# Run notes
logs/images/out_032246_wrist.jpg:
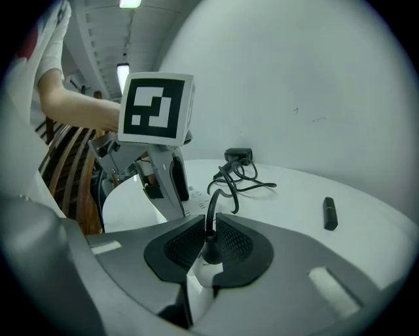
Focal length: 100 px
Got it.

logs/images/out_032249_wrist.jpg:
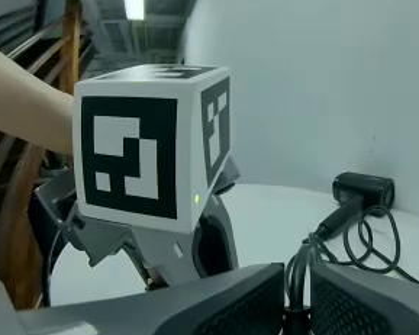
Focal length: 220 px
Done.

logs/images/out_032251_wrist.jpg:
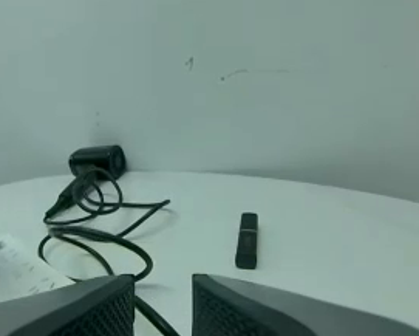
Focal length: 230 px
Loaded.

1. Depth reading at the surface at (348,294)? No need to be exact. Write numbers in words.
one hundred seventy-two millimetres
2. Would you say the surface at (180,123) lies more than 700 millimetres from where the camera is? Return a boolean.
false
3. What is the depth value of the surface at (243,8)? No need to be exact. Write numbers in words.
three hundred thirty-seven millimetres
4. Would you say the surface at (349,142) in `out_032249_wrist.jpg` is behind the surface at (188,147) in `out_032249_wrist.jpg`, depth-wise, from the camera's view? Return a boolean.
true
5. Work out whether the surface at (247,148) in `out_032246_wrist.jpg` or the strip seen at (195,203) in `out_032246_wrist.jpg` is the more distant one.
the surface at (247,148) in `out_032246_wrist.jpg`
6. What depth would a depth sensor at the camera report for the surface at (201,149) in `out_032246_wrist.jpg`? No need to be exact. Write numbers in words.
seven hundred forty-nine millimetres
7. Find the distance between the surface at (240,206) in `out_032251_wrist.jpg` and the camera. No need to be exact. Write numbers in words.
three hundred twenty-four millimetres
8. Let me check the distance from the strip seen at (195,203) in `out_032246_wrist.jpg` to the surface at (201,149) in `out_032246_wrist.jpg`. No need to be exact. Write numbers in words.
six hundred six millimetres
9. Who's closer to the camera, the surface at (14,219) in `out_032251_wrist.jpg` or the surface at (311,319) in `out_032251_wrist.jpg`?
the surface at (311,319) in `out_032251_wrist.jpg`
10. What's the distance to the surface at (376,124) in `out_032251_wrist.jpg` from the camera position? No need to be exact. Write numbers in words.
three hundred forty-five millimetres
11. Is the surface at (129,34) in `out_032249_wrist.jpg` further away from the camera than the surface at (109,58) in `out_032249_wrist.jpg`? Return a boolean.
false
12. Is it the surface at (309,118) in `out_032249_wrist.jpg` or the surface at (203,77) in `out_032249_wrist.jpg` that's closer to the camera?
the surface at (203,77) in `out_032249_wrist.jpg`
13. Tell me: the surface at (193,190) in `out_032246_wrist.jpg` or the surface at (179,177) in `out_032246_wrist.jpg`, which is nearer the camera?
the surface at (179,177) in `out_032246_wrist.jpg`
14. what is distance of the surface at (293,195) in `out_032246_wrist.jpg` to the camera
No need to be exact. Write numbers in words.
one hundred eighty-five millimetres
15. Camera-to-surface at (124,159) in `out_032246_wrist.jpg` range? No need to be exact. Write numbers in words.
ninety-six millimetres
